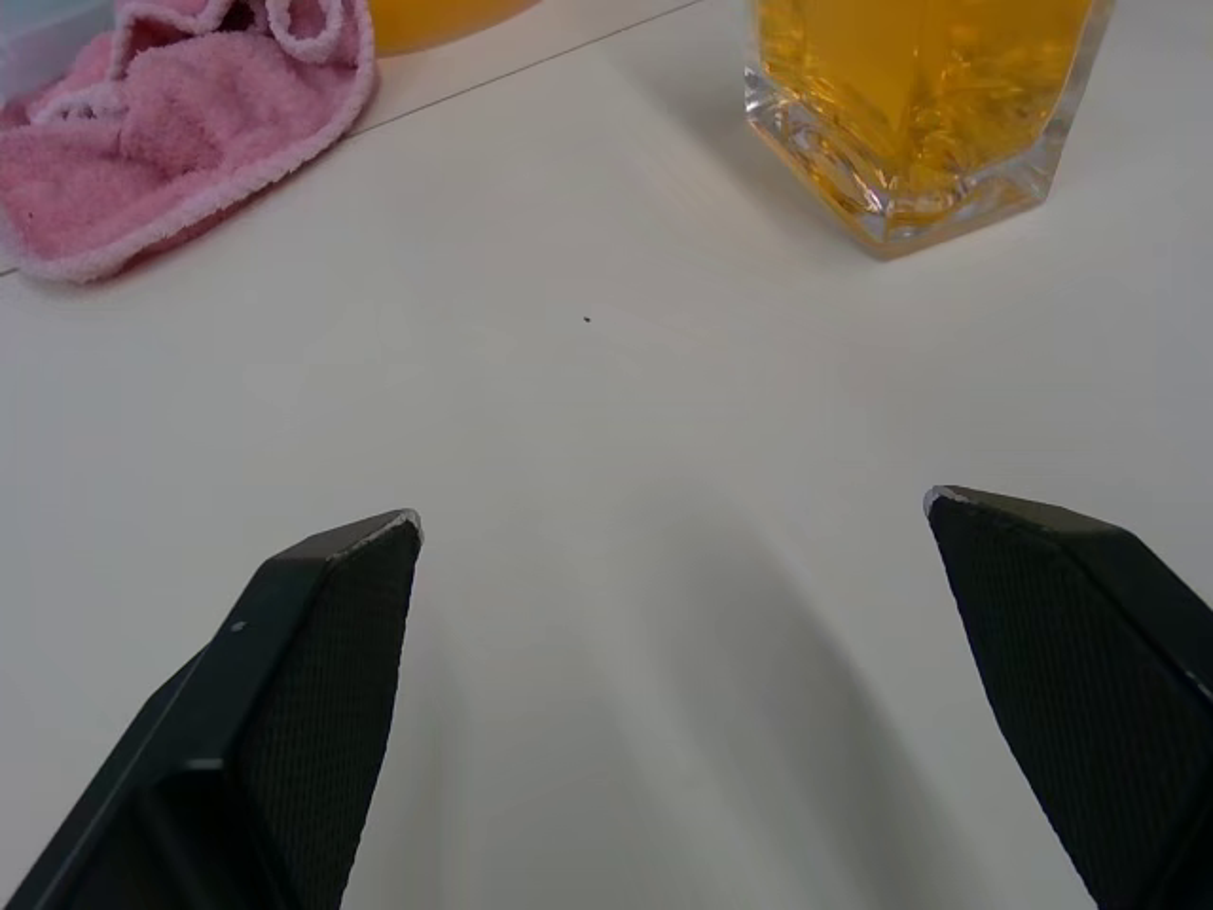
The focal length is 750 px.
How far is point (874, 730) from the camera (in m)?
0.127
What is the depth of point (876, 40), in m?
0.172
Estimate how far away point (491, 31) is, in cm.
33.5
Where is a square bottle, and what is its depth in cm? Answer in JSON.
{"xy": [918, 105], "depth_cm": 17.4}
